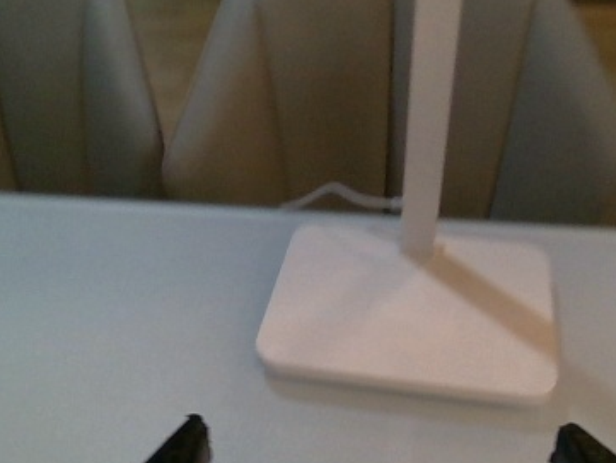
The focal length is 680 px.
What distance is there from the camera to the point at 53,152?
2.763 feet

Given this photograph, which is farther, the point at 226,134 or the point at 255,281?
the point at 226,134

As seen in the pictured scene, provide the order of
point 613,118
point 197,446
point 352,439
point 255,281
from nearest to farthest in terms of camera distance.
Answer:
point 197,446 → point 352,439 → point 255,281 → point 613,118

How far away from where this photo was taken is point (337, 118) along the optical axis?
77.3 centimetres

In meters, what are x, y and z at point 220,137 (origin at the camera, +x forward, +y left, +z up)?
(0.725, 0.091, 0.097)

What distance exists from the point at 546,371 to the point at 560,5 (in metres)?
0.437

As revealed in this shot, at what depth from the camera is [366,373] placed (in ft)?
1.528

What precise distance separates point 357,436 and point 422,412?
50 millimetres

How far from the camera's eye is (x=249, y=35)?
730 millimetres

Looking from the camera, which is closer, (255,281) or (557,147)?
(255,281)

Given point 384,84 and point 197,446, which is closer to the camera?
point 197,446

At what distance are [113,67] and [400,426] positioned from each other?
1.708 feet

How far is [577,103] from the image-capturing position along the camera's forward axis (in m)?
0.700

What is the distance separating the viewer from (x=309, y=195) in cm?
79.9

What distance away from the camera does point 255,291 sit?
1.872ft

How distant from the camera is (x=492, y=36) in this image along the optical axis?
0.732 metres

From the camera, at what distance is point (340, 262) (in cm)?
55.8

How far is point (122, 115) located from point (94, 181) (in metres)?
0.102

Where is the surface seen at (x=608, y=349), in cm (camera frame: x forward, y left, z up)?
(50.0, -22.7, -8.9)

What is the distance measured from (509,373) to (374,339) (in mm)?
97

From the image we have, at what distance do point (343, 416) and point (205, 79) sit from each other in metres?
0.412

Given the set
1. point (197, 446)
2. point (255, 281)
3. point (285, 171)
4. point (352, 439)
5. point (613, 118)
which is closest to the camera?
point (197, 446)

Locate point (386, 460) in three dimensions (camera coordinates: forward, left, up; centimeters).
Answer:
(43.2, -5.1, -15.0)
